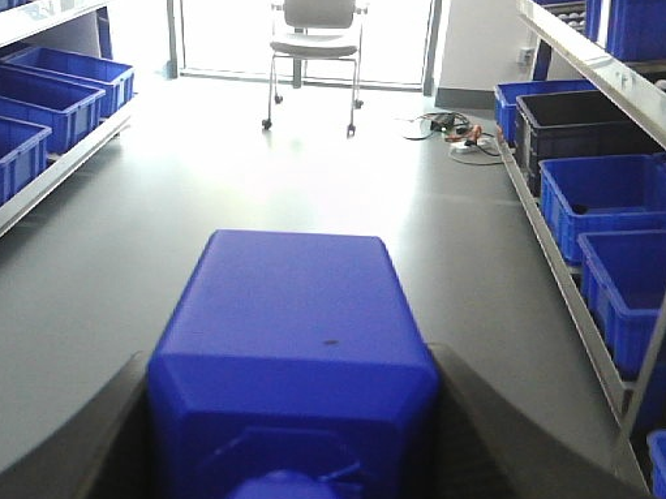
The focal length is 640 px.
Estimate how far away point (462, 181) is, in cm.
284.5
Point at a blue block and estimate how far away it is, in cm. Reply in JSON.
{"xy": [295, 323], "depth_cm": 11.2}
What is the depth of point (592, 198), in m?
2.004
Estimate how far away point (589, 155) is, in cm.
211.9
